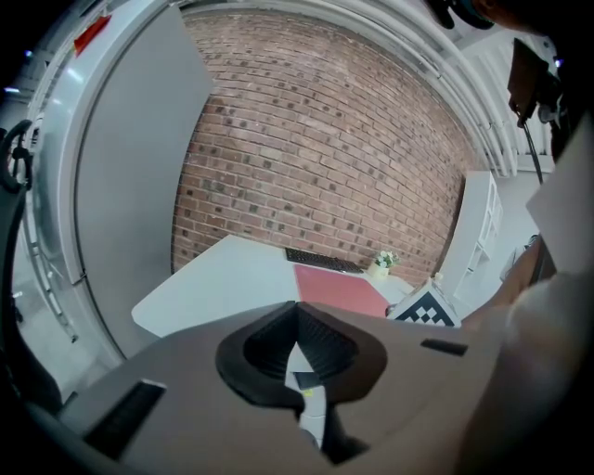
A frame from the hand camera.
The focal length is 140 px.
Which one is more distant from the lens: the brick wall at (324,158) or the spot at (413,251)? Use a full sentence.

In this photo, of the brick wall at (324,158) and the spot at (413,251), the more distant one is the spot at (413,251).

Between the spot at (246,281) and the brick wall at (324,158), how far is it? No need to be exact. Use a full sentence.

The distance of the brick wall at (324,158) from the spot at (246,281) is about 68 cm.

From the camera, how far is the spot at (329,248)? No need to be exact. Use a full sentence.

The camera is separated from the spot at (329,248) by 81 cm.

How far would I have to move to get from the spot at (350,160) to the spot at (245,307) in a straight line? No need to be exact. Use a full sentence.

From the spot at (350,160) to the spot at (245,307) it is 82 cm.

